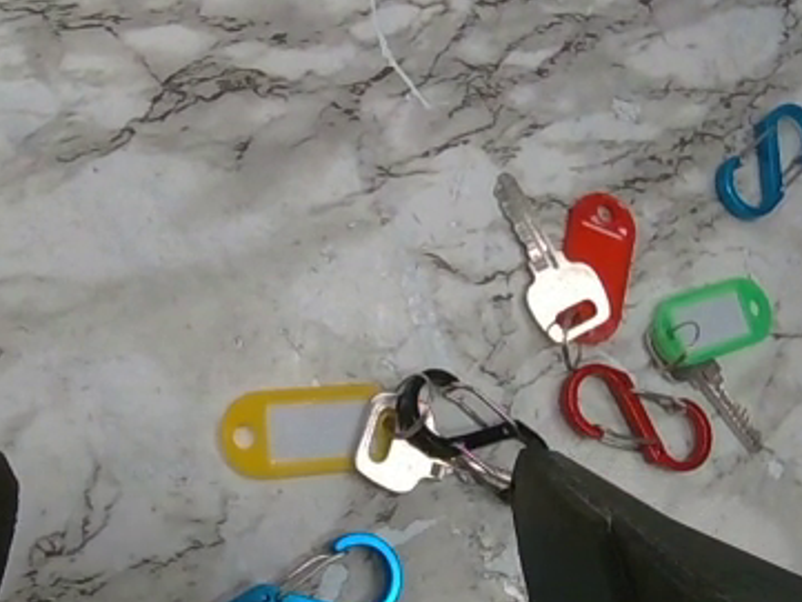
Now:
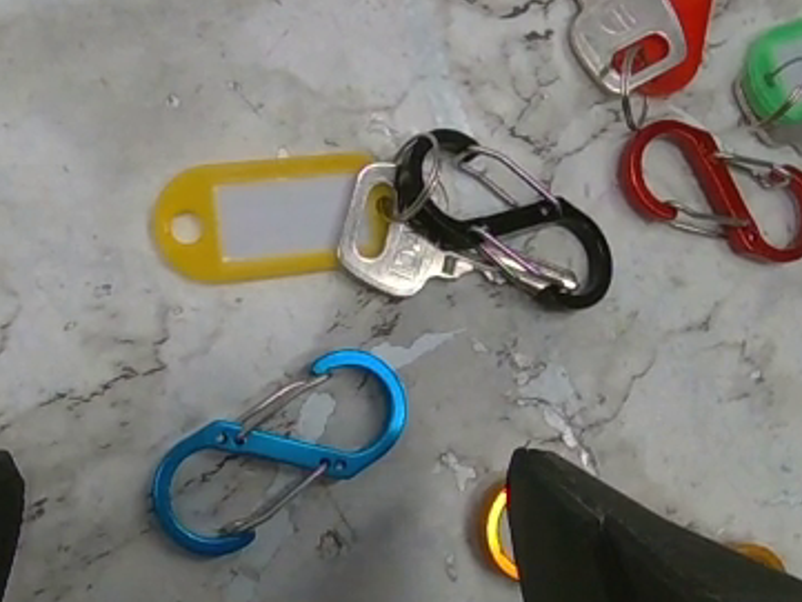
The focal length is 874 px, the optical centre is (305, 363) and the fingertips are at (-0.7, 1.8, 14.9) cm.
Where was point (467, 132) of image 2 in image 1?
[450, 370]
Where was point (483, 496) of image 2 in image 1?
out of view
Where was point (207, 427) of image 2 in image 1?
[254, 588]
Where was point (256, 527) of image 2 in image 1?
out of view
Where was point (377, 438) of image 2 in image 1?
[379, 601]
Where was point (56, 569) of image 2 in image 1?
out of view
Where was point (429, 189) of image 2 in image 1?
[423, 415]
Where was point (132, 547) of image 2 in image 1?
out of view
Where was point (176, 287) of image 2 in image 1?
[234, 481]
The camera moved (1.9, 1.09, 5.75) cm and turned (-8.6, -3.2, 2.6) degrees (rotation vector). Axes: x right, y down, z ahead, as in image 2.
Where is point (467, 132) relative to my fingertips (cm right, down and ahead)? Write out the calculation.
Same point in image 1: (450, 370)
Lens distortion: small
Corrected for the turn = (450, 370) rotated by (8.6, 3.2, -2.6) degrees = (500, 229)
Disparity in y = 229 - 132 = 97 px
Pixels from centre = 229 - 363 = -134 px
Depth = (focal length · move down - pixels from centre · move ahead) / disparity = (874 · 1.09 - (-134) · 5.75) / 97 = (952.66 - (-770.5)) / 97 = 1723.16 / 97 = 17.8 cm
Right of the camera = (x - centre x) · depth / focal length = (467 - 305) · 17.8 / 874 = 3.3 cm
Down from the camera = (y - centre y) · depth / focal length = (132 - 363) · 17.8 / 874 = -4.7 cm
Offset = (right, down, depth) - fingertips = (3.3, -4.7, 17.8) - (-0.7, 1.8, 14.9) = (4.0, -6.5, 2.9) cm
Between the fingers? no
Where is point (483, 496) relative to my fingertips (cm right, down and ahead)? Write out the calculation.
Same point in image 1: out of view, so can't triangulate
Depth by eye ≈ 17.5 cm
Right of the camera = (x - centre x) · depth / focal length = (483 - 305) · 17.5 / 874 = 3.6 cm
Down from the camera = (y - centre y) · depth / focal length = (496 - 363) · 17.5 / 874 = 2.7 cm
Offset = (right, down, depth) - fingertips = (3.6, 2.7, 17.5) - (-0.7, 1.8, 14.9) = (4.3, 0.9, 2.6) cm
Between the fingers? no
